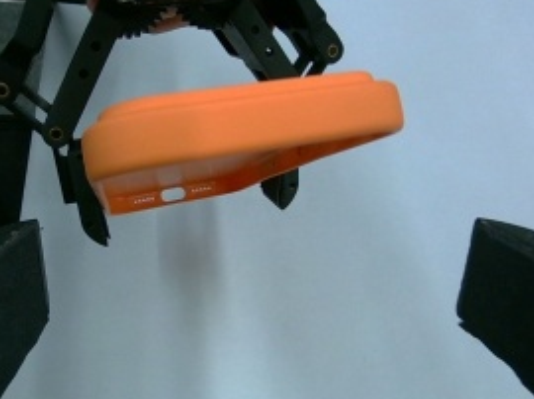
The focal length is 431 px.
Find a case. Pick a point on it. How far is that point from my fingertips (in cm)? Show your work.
Where the fingertips would meet: pixel (246, 231), depth: about 11.2 cm
Case: pixel (240, 139), depth: about 8.8 cm
Ahead = object depth - fingertip depth = 8.8 - 11.2 = -2.4 cm
Right of the fingertips: about -0.3 cm
Down from the fingertips: about -2.0 cm
Distance = sqrt(ahead^2 + right^2 + down^2) = sqrt((-2.4)^2 + (-0.3)^2 + (-2.0)^2) = 3.1 cm
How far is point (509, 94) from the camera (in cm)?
37.2
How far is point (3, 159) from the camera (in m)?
0.386
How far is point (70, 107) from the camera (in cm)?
15.2
